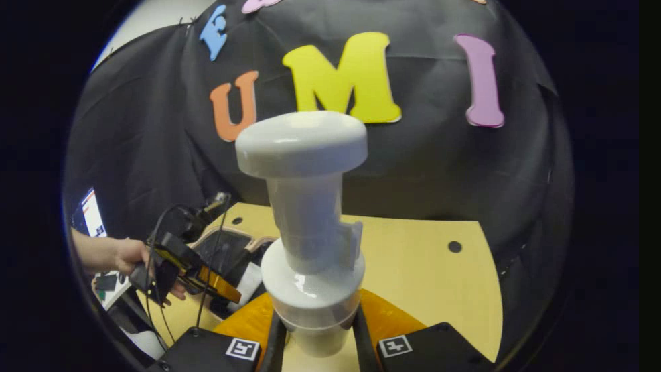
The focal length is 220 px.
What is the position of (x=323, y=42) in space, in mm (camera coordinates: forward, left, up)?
(589, 13, 545)

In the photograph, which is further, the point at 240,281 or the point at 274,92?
the point at 274,92

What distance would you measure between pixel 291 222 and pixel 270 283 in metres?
0.038

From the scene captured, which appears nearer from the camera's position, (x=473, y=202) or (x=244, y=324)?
(x=244, y=324)

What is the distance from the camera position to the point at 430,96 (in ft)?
1.826

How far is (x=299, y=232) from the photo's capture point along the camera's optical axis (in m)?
0.068

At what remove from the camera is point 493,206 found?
0.624 meters

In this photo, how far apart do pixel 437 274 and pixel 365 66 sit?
2.293 ft

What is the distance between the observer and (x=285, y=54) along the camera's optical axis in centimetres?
65.0

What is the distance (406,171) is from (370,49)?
461 mm

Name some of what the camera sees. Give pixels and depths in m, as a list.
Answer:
- wide flat mushroom-shaped cap (303, 148): 0.053 m

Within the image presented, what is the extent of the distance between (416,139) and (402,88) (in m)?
0.180

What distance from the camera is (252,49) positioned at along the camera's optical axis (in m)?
0.681

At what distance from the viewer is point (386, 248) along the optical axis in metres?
0.618

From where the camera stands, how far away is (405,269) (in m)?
0.525

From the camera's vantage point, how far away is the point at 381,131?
0.667 m

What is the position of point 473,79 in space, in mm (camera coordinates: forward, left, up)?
(474, -420, 367)

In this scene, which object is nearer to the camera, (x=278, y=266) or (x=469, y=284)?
(x=278, y=266)
